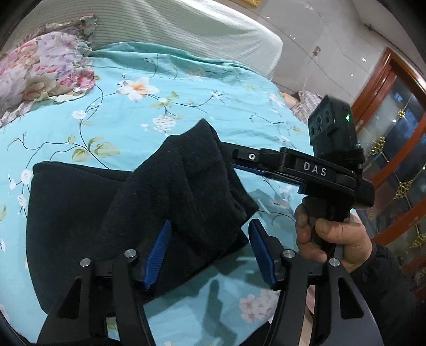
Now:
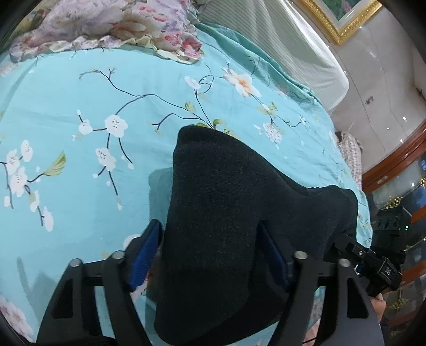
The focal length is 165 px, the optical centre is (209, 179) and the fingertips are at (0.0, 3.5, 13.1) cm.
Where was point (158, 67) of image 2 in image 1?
[53, 115]
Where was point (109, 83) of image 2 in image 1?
[23, 146]
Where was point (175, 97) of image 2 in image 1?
[61, 136]
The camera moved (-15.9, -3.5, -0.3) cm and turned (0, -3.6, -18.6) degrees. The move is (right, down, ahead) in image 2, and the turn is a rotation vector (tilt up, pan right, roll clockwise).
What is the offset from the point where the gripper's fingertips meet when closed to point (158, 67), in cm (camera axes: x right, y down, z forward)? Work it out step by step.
In image 1: (53, 115)
Lens distortion: too large to triangulate
Depth ≈ 22.1 cm
Right of the camera ≈ -8.7 cm
Down from the camera ≈ -18.9 cm
Offset = (right, down, depth) - fingertips = (-8.7, -18.9, 22.1) - (0.0, 3.5, 13.1) = (-8.7, -22.4, 9.0) cm
Would closing now pinch that exact spot? no
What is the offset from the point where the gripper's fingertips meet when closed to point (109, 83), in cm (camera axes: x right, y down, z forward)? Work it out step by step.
In image 1: (23, 146)
Lens distortion: too large to triangulate
Depth ≈ 16.2 cm
Right of the camera ≈ -13.3 cm
Down from the camera ≈ -12.7 cm
Offset = (right, down, depth) - fingertips = (-13.3, -12.7, 16.2) - (0.0, 3.5, 13.1) = (-13.3, -16.2, 3.1) cm
Would closing now pinch that exact spot? no
